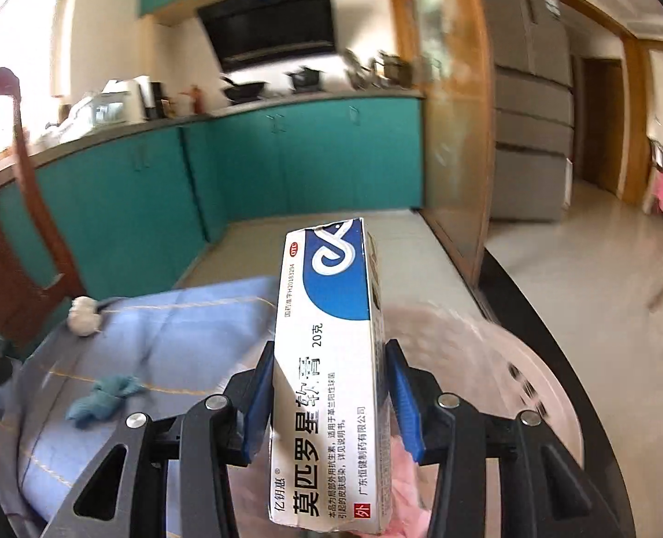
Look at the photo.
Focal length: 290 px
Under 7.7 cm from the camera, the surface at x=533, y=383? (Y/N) N
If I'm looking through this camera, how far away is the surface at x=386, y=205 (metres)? 1.762
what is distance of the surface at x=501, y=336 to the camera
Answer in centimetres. 22.0
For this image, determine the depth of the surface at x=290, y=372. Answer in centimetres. 9.8
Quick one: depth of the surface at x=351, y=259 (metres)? 0.121
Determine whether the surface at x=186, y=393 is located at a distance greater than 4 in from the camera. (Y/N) Y
